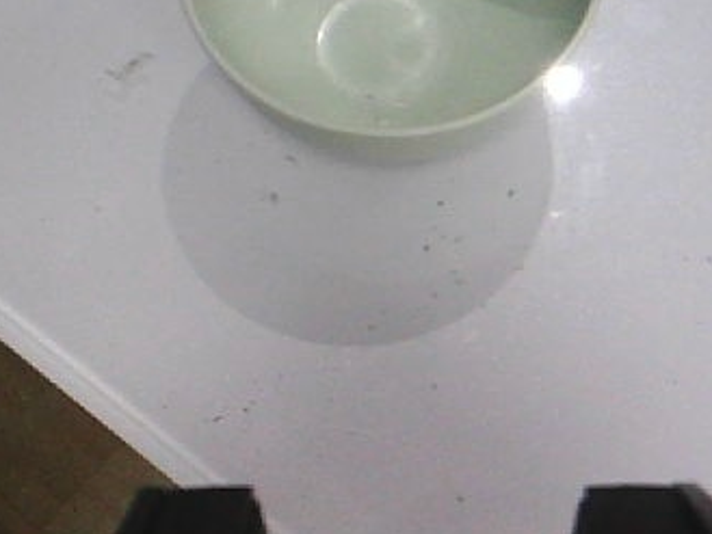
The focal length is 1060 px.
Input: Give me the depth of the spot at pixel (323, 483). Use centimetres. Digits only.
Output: 33.3
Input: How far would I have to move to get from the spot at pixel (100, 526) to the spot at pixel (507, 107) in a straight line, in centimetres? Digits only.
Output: 86.7
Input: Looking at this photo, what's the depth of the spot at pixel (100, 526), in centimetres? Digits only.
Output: 106.9
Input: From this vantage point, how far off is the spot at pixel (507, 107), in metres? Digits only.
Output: 0.314
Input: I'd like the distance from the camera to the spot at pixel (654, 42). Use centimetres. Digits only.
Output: 38.9
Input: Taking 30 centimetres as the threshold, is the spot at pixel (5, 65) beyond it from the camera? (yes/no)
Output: Yes
